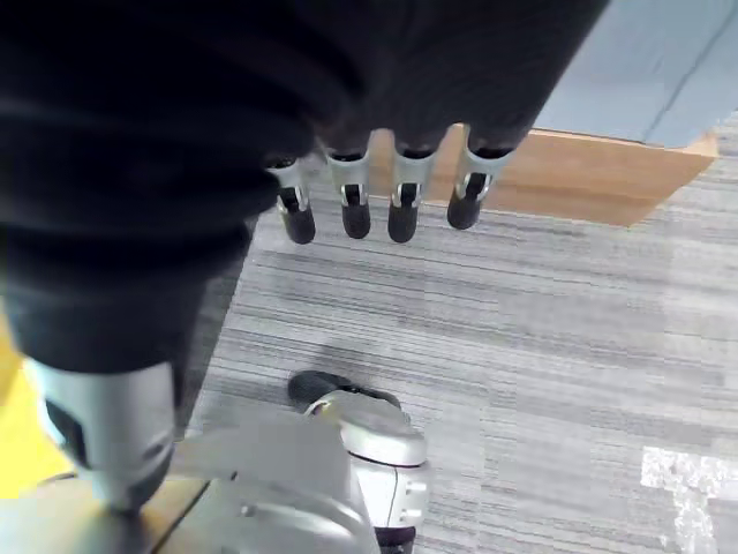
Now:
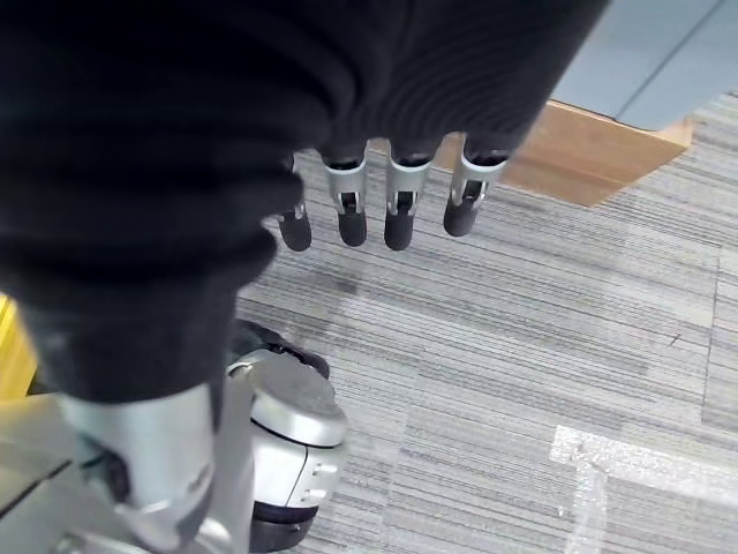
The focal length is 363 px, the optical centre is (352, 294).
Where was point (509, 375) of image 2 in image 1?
[582, 398]
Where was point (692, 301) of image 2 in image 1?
out of view
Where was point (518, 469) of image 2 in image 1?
[610, 498]
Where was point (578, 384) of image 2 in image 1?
[656, 401]
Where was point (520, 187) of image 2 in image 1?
[558, 217]
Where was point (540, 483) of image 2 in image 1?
[636, 511]
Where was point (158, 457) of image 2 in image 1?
moved
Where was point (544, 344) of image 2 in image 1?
[613, 362]
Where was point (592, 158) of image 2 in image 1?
[624, 181]
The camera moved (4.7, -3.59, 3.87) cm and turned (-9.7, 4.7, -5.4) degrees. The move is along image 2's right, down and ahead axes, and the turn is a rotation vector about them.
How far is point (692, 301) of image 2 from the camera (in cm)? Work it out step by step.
Match in image 1: out of view, so can't triangulate
Depth by eye ≈ 55.7 cm
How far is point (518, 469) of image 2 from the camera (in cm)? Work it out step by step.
Match in image 1: (610, 498)
Lens distortion: small
Corrected for the turn = (610, 498) rotated by (9.7, -4.7, 5.4) degrees = (535, 435)
Parallax in y = 435 − 469 = -34 px
Pixels from centre = 435 − 294 = 141 px
Depth = (focal length × move down − pixels from centre × move ahead) / parallax = (363 × (-3.59) − 141 × 3.87) / (-34) = (-1303.17 − 545.67) / (-34) = -1848.84 / (-34) = 54.4 cm
